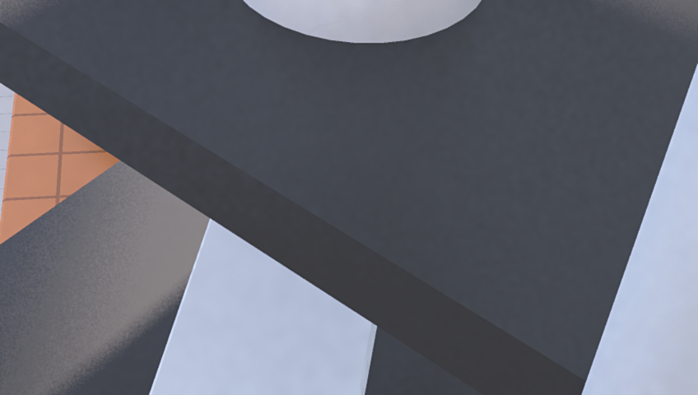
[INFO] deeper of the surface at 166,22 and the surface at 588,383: The surface at 166,22
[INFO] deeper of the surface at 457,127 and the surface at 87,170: The surface at 87,170
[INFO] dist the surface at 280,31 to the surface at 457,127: 4.3 centimeters
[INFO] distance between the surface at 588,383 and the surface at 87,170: 57.9 centimeters
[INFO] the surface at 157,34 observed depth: 22.2 centimeters
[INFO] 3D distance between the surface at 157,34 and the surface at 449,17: 5.8 centimeters
